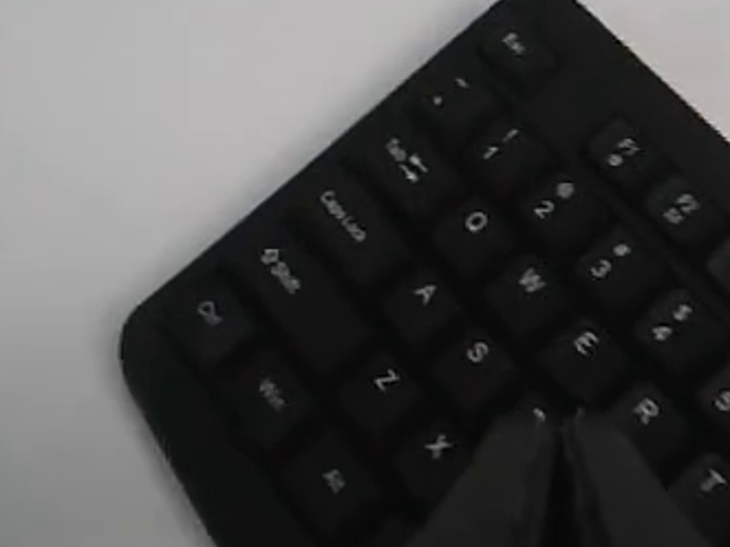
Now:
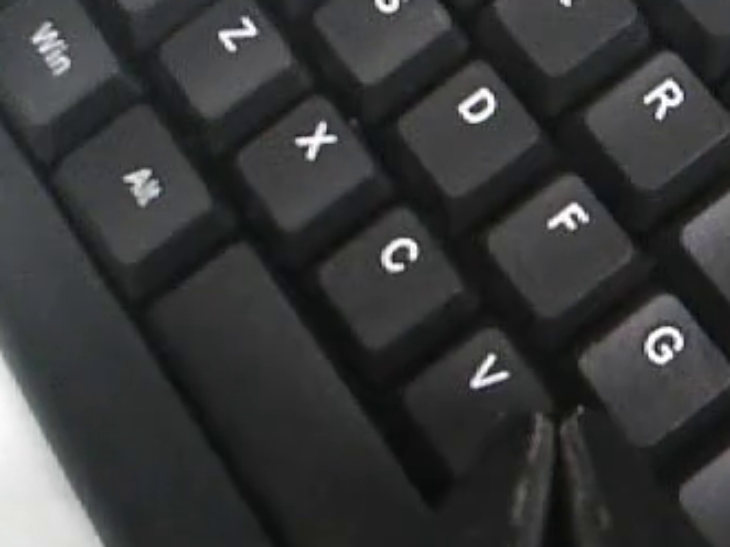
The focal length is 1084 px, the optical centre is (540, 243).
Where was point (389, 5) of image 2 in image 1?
[476, 359]
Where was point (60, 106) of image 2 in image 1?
[279, 433]
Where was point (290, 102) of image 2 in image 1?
[419, 423]
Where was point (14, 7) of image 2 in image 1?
[245, 367]
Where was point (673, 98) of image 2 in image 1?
[652, 412]
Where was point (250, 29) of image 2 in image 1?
[392, 378]
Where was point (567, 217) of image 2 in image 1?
hidden
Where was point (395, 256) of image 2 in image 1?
hidden
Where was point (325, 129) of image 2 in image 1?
[442, 440]
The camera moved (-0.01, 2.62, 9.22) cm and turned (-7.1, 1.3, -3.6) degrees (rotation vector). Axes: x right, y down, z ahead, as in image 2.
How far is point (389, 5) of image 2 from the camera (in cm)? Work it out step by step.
Same point in image 1: (476, 359)
Lens distortion: small
Corrected for the turn = (476, 359) rotated by (7.1, -1.3, 3.6) degrees = (449, 219)
Parallax in y = 219 − 5 = 214 px
Pixels from centre = 219 − 243 = -24 px
Depth = (focal length × move down − pixels from centre × move ahead) / parallax = (1084 × 2.62 − (-24) × 9.22) / 214 = (2840.08 − (-221.28)) / 214 = 3061.36 / 214 = 14.3 cm
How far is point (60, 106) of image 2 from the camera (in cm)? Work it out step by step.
Same point in image 1: (279, 433)
Lens distortion: small
Corrected for the turn = (279, 433) rotated by (7.1, -1.3, 3.6) degrees = (249, 280)
Parallax in x = 249 − 60 = 189 px
Pixels from centre = 249 − 540 = -291 px
Depth = (focal length × move right − pixels from centre × move ahead) / parallax = (1084 × (-0.01) − (-291) × 9.22) / 189 = (-10.84 − (-2683.02)) / 189 = 2672.18 / 189 = 14.1 cm
